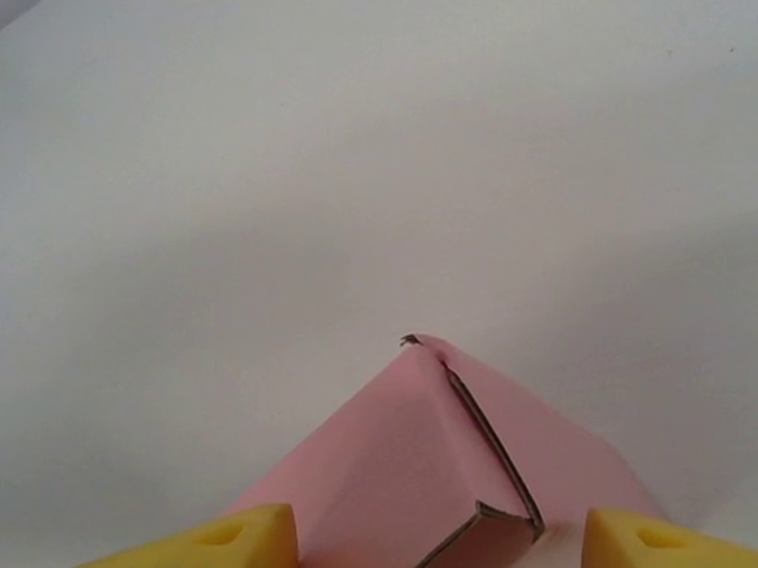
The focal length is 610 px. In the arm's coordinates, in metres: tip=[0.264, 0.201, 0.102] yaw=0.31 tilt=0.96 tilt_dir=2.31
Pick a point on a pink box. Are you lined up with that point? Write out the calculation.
Pink box: pixel (428, 486)
Going straight down, the gripper lands at: (449, 533)
Error right in the image ≈ 0.002 m
Error up in the image ≈ 0.007 m
Image right, in the arm's axes = (cos(yaw), sin(yaw)) = (cos(0.31), sin(0.31)) = (0.952, 0.305)
Image up, in the arm's axes = (-sin(yaw), cos(yaw)) = (-0.305, 0.952)
Move = error right × image right + error up × image up = 0.002 × (0.952, 0.305) + 0.007 × (-0.305, 0.952) = (0.000, 0.007) m
Target = tip + move = (0.264, 0.201) + (0.000, 0.007) = (0.264, 0.208) m
Distance to move = √(0.000² + 0.007²) = 0.007 m
Lined up (within 0.02 m)? 0.007 < 0.02, so yes
